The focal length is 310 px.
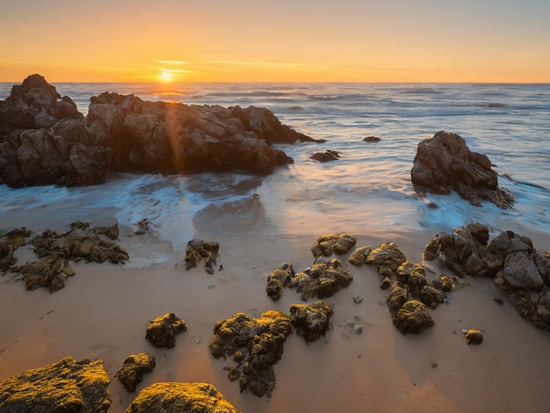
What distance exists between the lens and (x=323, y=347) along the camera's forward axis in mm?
4750

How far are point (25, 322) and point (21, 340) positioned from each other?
0.44 meters

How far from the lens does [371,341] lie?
486 centimetres

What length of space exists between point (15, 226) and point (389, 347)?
10084 millimetres

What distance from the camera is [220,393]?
12.9ft

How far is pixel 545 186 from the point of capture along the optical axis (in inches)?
483

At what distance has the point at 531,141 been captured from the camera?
21.5 metres

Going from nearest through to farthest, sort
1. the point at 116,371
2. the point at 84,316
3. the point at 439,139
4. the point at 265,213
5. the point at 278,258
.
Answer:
1. the point at 116,371
2. the point at 84,316
3. the point at 278,258
4. the point at 265,213
5. the point at 439,139

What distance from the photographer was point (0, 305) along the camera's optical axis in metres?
5.55

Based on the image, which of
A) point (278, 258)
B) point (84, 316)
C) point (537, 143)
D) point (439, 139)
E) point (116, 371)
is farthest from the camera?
point (537, 143)

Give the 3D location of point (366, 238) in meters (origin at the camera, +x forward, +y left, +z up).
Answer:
(7.82, -2.28, -0.80)

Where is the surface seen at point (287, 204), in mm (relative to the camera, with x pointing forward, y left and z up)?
(10703, -433, 75)

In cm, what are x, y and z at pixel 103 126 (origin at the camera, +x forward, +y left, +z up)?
(1433, 782, 362)

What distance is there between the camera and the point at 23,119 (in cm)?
1823

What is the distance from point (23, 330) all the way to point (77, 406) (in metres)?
2.36

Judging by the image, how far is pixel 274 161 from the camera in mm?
15406

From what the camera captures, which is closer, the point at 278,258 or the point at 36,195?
the point at 278,258

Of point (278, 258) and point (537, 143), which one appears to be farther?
point (537, 143)

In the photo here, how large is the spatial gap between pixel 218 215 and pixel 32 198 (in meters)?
7.10

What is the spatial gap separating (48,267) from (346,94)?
8005 centimetres

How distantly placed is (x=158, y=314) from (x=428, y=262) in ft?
18.0

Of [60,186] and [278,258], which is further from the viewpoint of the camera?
[60,186]

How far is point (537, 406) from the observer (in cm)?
389
